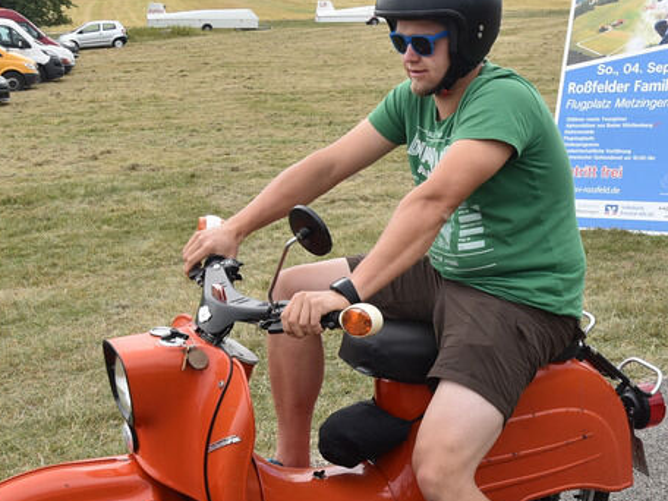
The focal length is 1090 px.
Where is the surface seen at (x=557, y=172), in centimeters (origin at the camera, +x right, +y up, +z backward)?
(58, 21, -280)

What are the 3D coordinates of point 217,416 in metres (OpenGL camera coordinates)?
(-0.27, -0.40, -2.66)

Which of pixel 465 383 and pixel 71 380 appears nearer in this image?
pixel 465 383

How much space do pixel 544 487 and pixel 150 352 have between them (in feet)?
3.90

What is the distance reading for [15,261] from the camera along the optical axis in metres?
9.33

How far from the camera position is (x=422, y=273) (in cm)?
315

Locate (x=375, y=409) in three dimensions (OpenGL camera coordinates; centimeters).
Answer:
(11, -43, -296)

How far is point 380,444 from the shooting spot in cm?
292

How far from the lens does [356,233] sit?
9.84m

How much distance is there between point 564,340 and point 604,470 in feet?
1.59

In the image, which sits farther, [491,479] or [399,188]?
[399,188]

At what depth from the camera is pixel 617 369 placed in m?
3.43

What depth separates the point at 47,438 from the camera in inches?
198

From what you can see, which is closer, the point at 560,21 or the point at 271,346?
the point at 271,346

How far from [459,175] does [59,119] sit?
61.5ft

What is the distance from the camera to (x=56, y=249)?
9.72 meters

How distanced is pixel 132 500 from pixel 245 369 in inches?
16.0

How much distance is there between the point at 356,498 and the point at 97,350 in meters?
3.80

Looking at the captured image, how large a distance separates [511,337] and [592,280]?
4.91 m

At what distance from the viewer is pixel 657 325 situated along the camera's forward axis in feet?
20.1

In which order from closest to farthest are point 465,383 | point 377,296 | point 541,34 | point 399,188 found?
point 465,383
point 377,296
point 399,188
point 541,34

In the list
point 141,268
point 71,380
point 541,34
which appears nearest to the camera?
point 71,380

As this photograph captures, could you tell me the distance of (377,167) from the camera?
46.5ft
